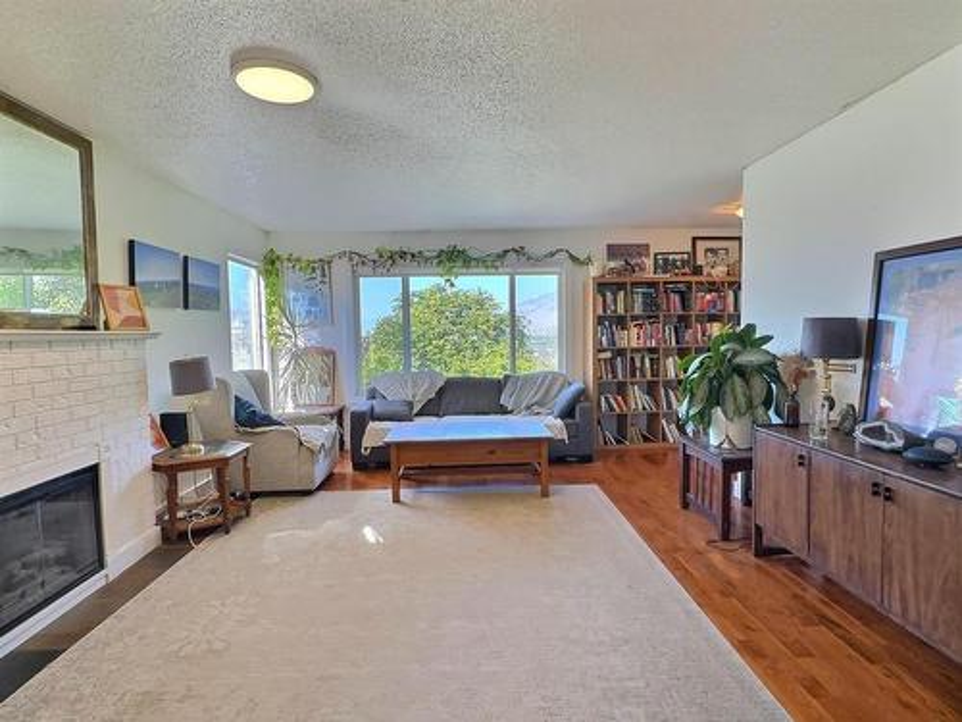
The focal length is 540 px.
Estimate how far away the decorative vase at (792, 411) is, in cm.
311.5
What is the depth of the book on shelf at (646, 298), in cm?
580.9
